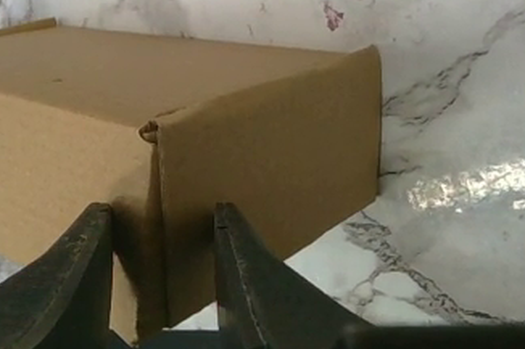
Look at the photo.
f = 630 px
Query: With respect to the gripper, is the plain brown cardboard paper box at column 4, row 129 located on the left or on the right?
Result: left
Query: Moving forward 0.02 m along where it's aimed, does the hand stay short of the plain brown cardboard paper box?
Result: Yes
